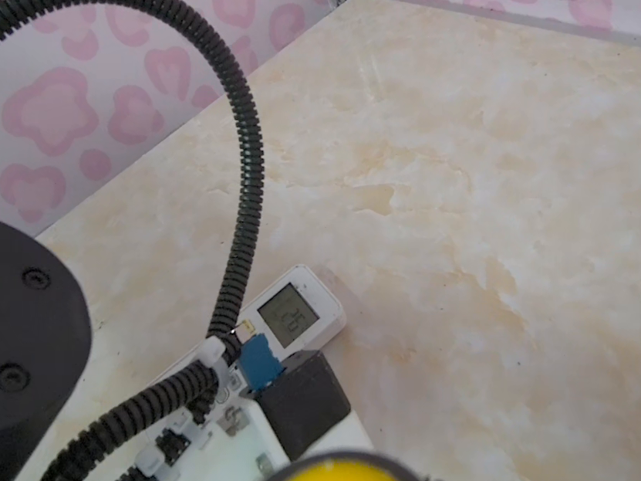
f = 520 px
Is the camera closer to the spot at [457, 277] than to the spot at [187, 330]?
Yes
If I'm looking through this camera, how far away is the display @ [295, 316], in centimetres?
31.8 cm
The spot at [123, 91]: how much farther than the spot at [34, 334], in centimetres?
47.2 cm
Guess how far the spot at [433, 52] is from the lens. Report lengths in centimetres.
48.0 cm
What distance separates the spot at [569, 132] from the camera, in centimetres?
35.7 cm
